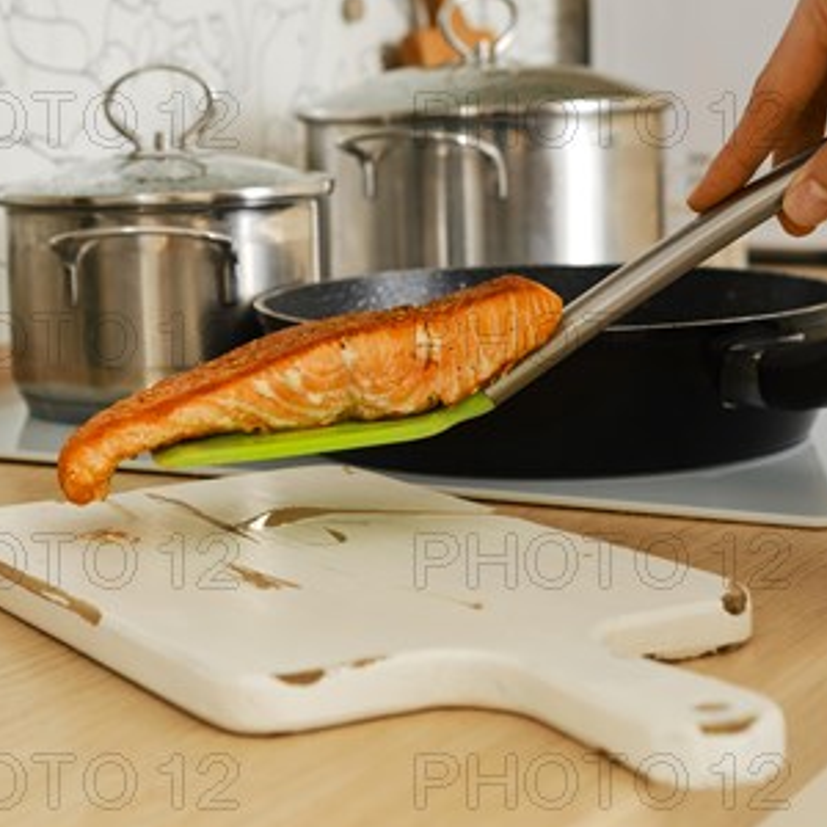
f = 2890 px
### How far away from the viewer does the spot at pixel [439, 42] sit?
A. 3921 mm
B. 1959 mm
B

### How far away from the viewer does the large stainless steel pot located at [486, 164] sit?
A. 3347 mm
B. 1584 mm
B

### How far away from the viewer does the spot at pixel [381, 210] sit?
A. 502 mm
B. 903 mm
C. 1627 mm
C

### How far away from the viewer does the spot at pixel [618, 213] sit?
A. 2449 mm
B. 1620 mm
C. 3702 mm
B

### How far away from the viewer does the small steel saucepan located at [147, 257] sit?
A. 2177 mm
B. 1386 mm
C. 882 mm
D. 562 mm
B

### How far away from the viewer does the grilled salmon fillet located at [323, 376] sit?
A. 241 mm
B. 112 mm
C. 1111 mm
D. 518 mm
C

